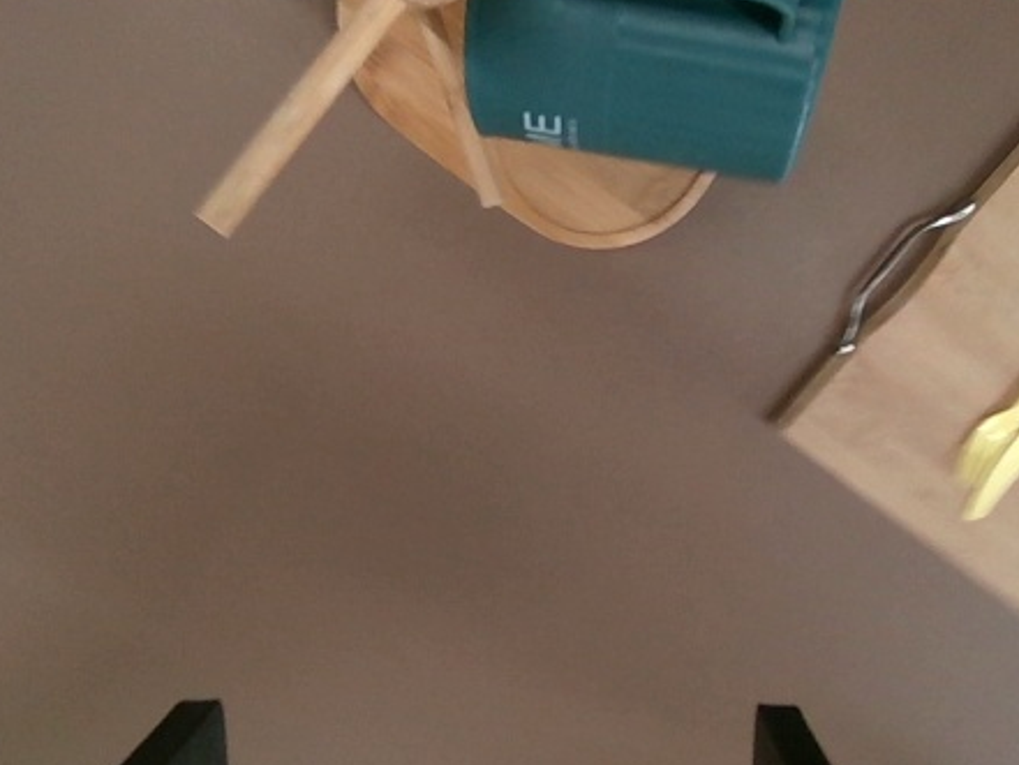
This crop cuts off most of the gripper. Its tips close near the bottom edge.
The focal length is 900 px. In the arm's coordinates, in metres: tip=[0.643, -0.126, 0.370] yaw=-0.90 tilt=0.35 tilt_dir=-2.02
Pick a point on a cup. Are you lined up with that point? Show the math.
Cup: at (655, 49)
Spot straight below the gripper: (419, 273)
Error right in the picture ~ 0.061 m
Error up in the picture ~ 0.119 m
Picture right, in the arm's axes = (cos(yaw), sin(yaw)) = (cos(-0.90), sin(-0.90)) = (0.622, -0.783)
Picture up, in the arm's axes = (-sin(yaw), cos(yaw)) = (0.783, 0.622)
Move = error right * picture right + error up * picture up = 0.061 * (0.622, -0.783) + 0.119 * (0.783, 0.622) = (0.131, 0.026) m
Goal = tip + move = (0.643, -0.126) + (0.131, 0.026) = (0.774, -0.100) m
Length of the move = sqrt(0.131**2 + 0.026**2) = 0.134 m
Lined up (within 0.02 m)? 0.134 >= 0.02, so no
